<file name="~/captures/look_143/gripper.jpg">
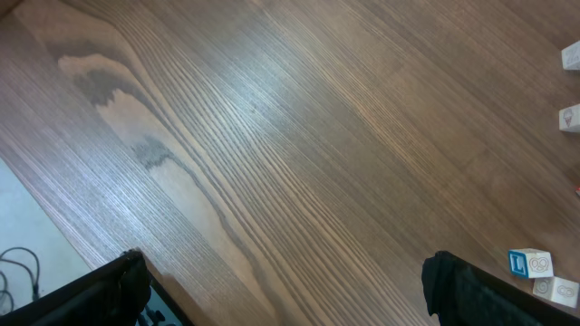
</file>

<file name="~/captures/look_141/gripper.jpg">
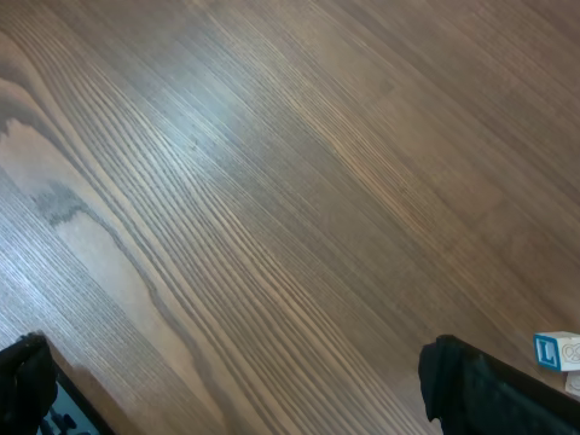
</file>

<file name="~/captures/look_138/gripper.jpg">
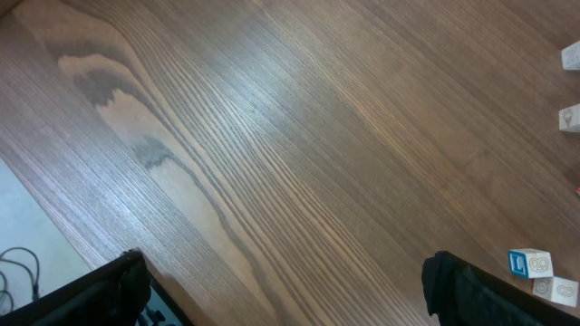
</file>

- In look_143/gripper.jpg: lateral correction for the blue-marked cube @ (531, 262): Right
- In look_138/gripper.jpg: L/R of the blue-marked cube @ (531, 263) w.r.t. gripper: Right
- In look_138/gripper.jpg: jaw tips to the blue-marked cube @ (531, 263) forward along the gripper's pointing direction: 19.8 cm
